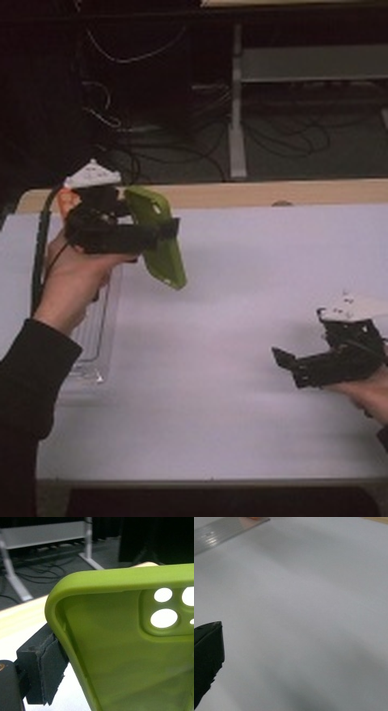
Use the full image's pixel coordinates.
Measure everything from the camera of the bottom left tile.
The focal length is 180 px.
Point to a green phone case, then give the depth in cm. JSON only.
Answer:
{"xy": [136, 650], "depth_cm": 8.2}

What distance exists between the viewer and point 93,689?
99 mm

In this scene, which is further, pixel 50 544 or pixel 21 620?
pixel 50 544

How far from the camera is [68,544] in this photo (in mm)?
2114

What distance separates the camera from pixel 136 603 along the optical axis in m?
0.068

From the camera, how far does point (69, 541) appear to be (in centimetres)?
209.9

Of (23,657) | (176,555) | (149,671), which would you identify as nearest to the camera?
(23,657)

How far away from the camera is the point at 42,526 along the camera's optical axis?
4.988ft

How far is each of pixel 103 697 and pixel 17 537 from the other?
163.3cm

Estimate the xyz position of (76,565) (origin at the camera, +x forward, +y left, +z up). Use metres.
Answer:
(1.825, 0.199, 0.493)

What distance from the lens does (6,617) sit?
1.239ft

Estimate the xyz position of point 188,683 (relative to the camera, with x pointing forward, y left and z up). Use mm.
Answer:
(92, -52, -39)

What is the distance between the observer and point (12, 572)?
1543 millimetres

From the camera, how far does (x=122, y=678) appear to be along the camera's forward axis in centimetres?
9.5

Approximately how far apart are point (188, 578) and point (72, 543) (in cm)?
225.2

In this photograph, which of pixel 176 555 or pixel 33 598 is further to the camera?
pixel 33 598

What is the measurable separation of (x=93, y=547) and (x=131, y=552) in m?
0.686

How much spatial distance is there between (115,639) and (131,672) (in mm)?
25
